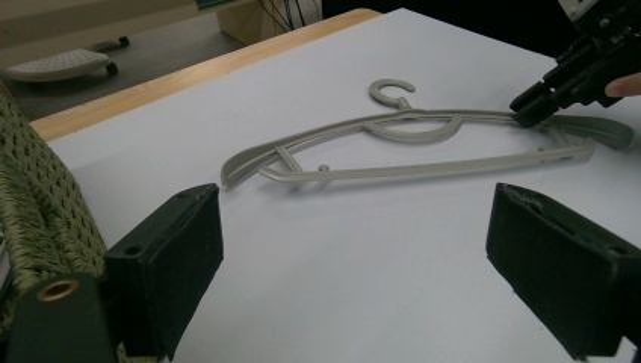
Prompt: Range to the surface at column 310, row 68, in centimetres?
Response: 47.3 cm.

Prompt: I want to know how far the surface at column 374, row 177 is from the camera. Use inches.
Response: 12.6 in.

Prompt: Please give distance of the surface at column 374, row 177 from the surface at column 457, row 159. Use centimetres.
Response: 9.3 cm.

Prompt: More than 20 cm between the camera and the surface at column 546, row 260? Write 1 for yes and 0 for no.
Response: 0

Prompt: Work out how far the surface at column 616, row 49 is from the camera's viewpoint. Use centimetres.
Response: 29.1 cm.

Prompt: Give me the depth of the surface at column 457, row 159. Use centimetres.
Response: 34.0 cm.

